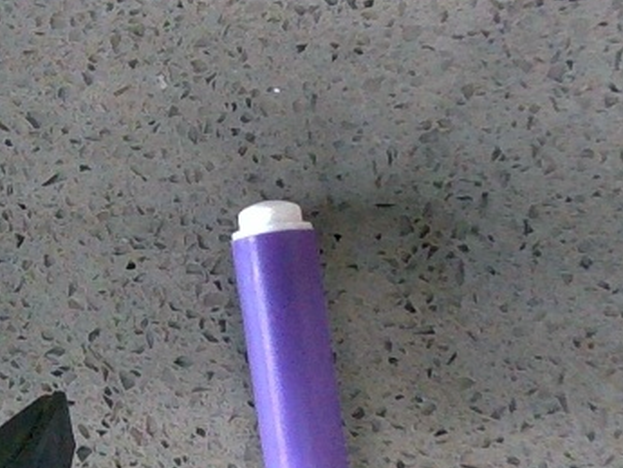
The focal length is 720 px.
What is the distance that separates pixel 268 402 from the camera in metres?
0.13

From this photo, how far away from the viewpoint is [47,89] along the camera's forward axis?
145mm

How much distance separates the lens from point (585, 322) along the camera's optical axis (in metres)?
0.14

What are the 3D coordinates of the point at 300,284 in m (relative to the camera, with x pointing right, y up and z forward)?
(-0.002, -0.009, 0.130)

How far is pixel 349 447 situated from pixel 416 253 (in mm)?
40

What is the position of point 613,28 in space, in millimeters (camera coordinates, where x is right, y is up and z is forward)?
(59, 40, 144)

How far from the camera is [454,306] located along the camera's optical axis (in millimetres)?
140

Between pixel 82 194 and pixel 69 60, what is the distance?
1.07 inches

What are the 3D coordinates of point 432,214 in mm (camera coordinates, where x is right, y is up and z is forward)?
(23, 4, 141)

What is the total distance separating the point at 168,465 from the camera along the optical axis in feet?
0.45

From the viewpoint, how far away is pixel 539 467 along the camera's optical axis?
0.14 m

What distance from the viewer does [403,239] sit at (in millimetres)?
141

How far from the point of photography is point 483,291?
140 millimetres

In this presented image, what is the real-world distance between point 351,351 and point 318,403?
14 millimetres

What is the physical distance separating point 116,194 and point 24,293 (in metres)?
0.03

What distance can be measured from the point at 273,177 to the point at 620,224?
0.07 metres

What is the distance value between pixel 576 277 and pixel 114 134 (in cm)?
9.5

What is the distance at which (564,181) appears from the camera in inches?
5.57
